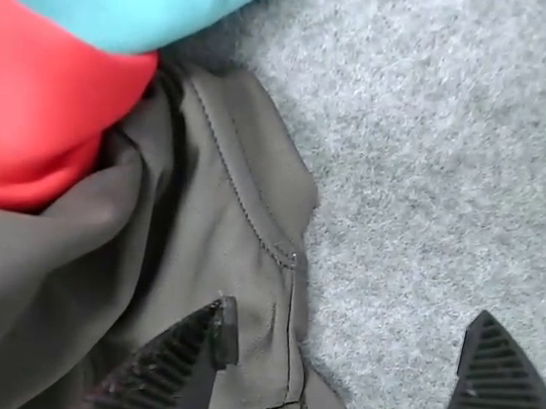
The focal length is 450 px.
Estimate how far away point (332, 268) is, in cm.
16.2
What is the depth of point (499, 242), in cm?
15.9
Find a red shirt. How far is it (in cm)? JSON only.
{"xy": [27, 110], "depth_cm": 9.4}
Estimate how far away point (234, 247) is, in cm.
13.7
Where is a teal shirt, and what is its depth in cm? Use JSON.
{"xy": [126, 21], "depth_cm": 9.8}
